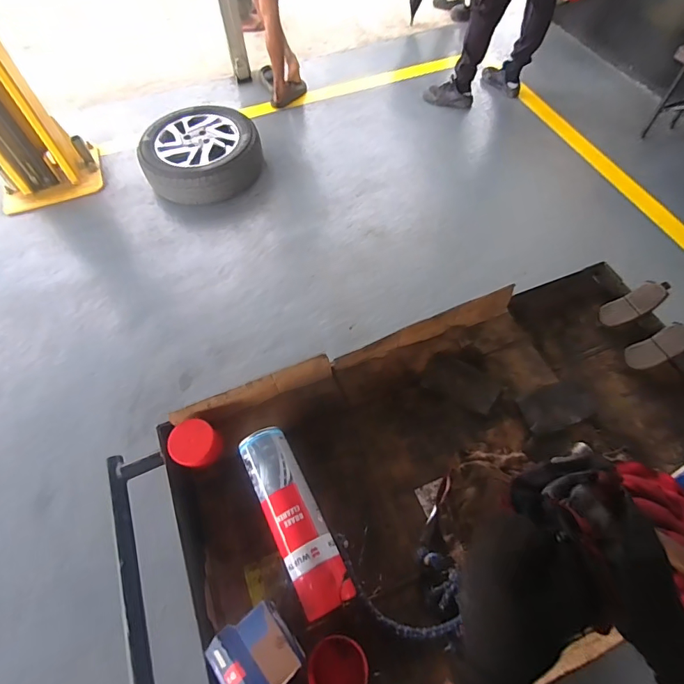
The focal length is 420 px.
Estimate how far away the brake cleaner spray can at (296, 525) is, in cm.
55.7
